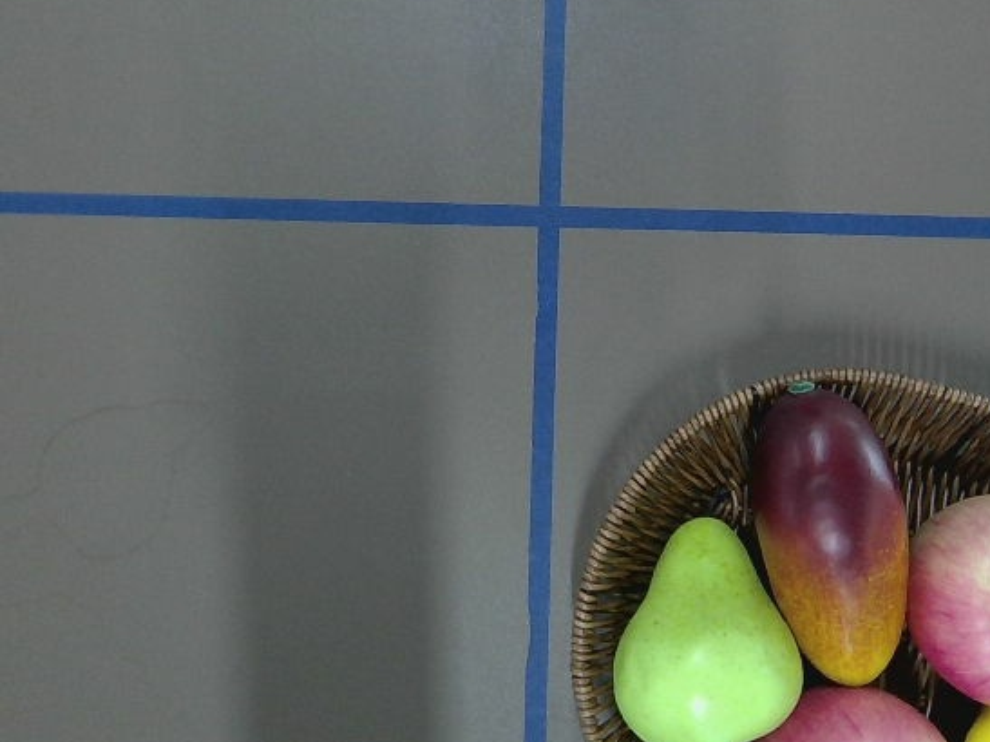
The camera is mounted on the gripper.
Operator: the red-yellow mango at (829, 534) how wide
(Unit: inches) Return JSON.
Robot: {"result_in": 2.2}
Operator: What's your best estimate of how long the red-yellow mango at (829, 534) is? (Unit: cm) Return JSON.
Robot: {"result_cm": 11.8}
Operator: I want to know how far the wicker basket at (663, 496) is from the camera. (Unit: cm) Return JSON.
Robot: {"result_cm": 36.4}
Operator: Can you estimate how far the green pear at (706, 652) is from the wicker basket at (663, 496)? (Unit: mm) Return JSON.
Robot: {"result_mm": 69}
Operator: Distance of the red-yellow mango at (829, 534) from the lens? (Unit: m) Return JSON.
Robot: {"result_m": 0.316}
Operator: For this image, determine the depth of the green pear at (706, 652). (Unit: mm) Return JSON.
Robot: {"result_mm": 319}
